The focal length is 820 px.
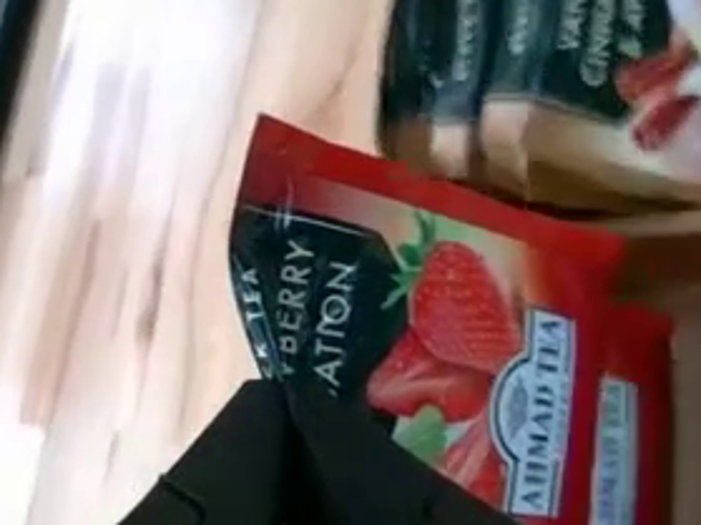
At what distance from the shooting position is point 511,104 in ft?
0.485

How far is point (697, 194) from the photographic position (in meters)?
0.153

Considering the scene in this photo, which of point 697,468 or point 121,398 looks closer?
point 697,468

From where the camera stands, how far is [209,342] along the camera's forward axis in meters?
0.278

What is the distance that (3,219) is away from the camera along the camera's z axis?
1.258 feet

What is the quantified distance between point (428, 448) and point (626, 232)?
0.061 metres

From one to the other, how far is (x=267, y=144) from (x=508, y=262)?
0.046 m

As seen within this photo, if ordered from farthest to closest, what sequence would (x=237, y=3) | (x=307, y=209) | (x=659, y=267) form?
(x=237, y=3) → (x=659, y=267) → (x=307, y=209)

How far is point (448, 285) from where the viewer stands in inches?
4.99

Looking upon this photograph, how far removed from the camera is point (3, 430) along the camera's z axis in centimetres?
33.5

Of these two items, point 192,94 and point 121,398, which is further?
point 192,94

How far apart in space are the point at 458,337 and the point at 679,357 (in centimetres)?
8.1

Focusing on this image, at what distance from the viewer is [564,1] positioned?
6.08 inches

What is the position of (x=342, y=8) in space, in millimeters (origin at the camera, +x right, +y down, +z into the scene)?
(-4, -87, 285)

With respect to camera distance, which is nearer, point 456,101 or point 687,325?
point 456,101

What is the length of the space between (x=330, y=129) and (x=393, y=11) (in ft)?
0.343

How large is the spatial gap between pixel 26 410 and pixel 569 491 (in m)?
0.258

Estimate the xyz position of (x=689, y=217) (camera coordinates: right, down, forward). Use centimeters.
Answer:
(5.7, -0.8, 15.2)

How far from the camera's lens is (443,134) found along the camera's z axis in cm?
15.6

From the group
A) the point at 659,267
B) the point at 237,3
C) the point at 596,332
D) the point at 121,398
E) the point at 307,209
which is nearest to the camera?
the point at 307,209

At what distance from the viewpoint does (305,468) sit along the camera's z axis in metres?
0.086

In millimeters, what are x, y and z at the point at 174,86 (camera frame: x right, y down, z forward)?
(-73, -73, 331)
